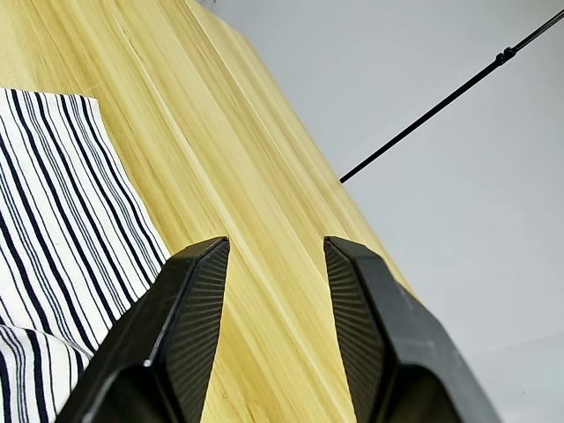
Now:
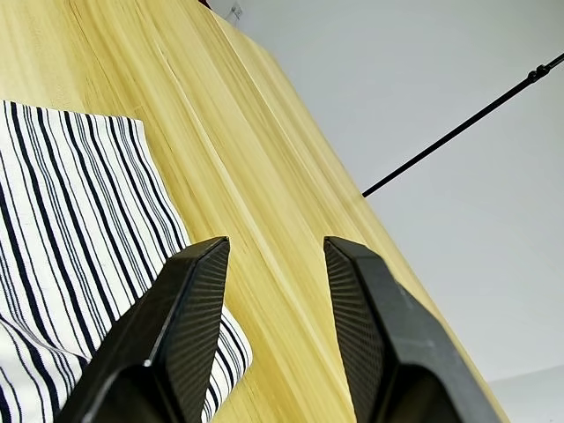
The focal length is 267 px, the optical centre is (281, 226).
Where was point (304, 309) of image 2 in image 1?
[274, 288]
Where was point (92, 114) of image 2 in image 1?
[43, 92]
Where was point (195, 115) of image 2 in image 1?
[158, 95]
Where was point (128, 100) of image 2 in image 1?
[84, 80]
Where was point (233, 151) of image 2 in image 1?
[200, 133]
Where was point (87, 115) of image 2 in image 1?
[36, 92]
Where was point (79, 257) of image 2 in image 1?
[30, 236]
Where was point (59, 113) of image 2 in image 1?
[5, 91]
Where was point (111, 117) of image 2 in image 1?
[63, 95]
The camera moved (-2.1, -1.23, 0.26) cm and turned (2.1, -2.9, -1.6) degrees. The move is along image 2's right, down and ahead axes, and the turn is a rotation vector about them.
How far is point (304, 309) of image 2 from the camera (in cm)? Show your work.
Match in image 1: (274, 288)
Lens distortion: small
Without the rotation = (274, 288) rotated by (-2.1, 2.9, 1.6) degrees = (286, 298)
Shift in x = 286 - 304 = -18 px
Pixels from centre = 286 - 281 = 5 px
Depth = (focal length * move right - pixels from centre * move ahead) / shift = (267 * (-2.1) - 5 * 0.26) / (-18) = (-560.7 - 1.3) / (-18) = -562 / (-18) = 31.2 cm
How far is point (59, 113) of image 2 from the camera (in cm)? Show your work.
Match in image 1: (5, 91)
Lens distortion: too large to triangulate
Depth ≈ 22.1 cm
